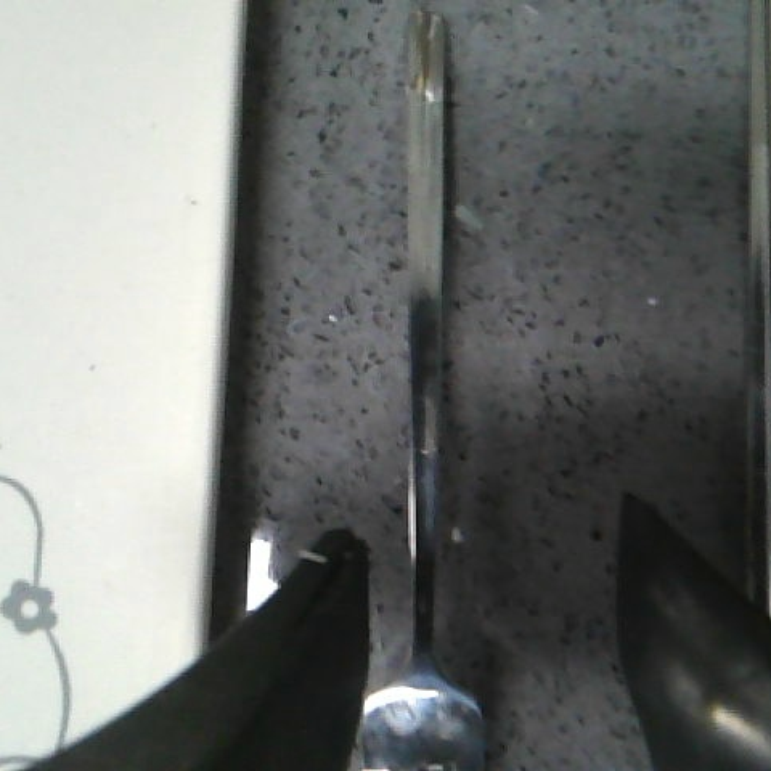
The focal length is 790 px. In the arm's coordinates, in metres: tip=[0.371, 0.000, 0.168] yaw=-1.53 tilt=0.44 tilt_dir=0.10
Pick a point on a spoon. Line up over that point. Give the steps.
Spoon: pixel (420, 722)
Where the gripper would land: (508, 533)
Offset right in the picture ≈ -0.020 m
Offset up in the picture ≈ -0.037 m
Picture right, in the arm's axes = (cos(yaw), sin(yaw)) = (cos(-1.53), sin(-1.53)) = (0.041, -0.999)
Picture up, in the arm's axes = (-sin(yaw), cos(yaw)) = (0.999, 0.041)
Move = offset right × picture right + offset up × picture up = -0.020 × (0.041, -0.999) + (-0.037) × (0.999, 0.041) = (-0.038, 0.018) m
New position = tip + move = (0.371, 0.000) + (-0.038, 0.018) = (0.333, 0.018) m
Distance to move = √((-0.038)² + 0.018²) = 0.042 m
Lined up already (within 0.02 m)? 0.042 ≥ 0.02, so no
